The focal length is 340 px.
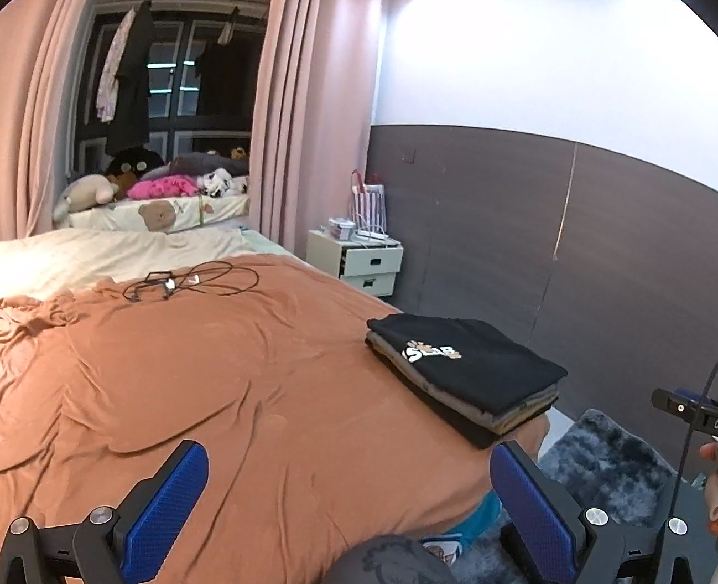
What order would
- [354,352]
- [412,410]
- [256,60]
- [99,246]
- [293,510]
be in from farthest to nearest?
[256,60]
[99,246]
[354,352]
[412,410]
[293,510]

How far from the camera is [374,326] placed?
67.6cm

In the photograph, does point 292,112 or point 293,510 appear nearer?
point 293,510

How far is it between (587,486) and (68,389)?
4.573ft

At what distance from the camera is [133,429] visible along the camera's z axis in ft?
1.253

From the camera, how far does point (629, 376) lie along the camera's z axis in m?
0.995

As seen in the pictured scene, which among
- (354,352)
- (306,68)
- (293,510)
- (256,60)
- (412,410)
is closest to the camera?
(293,510)

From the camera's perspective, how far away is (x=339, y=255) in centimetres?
172.2

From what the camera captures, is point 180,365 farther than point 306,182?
No

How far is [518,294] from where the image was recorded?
55.54 inches

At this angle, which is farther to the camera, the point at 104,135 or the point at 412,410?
the point at 104,135

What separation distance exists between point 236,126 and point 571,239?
248.0 cm

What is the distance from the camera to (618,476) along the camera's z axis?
0.804 metres

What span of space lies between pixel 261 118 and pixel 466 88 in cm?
106.8

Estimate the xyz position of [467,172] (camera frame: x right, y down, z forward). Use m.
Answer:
(0.533, -0.605, 1.558)

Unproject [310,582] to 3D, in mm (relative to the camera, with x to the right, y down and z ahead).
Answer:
(-48, 290, 247)

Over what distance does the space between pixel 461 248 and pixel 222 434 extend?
146.9cm

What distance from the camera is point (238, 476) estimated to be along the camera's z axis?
357 mm

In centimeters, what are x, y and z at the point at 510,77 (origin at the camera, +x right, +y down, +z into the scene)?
(71.7, -104.7, 126.5)

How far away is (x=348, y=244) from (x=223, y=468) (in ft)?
4.790

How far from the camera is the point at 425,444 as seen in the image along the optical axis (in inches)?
18.14

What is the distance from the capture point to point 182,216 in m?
1.605

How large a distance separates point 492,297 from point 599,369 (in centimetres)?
60.8
